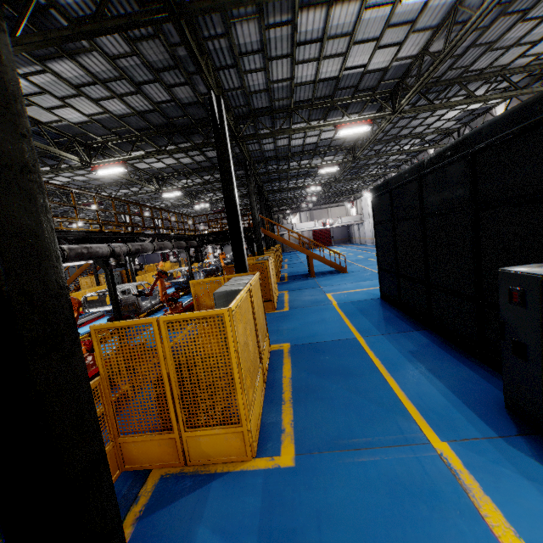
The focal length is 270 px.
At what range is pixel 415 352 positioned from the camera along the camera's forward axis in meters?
6.38

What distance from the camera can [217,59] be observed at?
29.5 feet

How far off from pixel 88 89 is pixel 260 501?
1280 centimetres

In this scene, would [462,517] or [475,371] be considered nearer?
[462,517]

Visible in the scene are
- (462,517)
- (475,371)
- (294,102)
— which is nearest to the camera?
(462,517)

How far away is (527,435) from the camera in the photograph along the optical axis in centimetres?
366

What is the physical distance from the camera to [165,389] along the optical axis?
152 inches

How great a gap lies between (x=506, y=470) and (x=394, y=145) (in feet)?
77.0

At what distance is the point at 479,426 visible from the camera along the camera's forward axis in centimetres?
393

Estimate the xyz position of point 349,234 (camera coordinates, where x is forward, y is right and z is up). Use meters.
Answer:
(57.97, 16.76, 7.88)

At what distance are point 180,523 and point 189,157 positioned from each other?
60.4 ft

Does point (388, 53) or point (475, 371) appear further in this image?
point (388, 53)

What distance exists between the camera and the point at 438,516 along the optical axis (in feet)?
9.29

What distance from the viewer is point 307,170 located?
26.0m

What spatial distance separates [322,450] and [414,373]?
274 centimetres

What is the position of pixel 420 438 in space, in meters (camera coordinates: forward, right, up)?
(3.87, 2.12, -2.38)

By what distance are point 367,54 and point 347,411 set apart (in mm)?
11688

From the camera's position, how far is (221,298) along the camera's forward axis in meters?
5.46

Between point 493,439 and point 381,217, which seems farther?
point 381,217

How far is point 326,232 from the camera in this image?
2299 inches

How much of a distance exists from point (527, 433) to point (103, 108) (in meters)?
15.1

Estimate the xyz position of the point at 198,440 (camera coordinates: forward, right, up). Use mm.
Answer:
(3934, -1051, -2452)

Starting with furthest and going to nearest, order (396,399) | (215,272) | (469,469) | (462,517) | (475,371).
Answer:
1. (215,272)
2. (475,371)
3. (396,399)
4. (469,469)
5. (462,517)
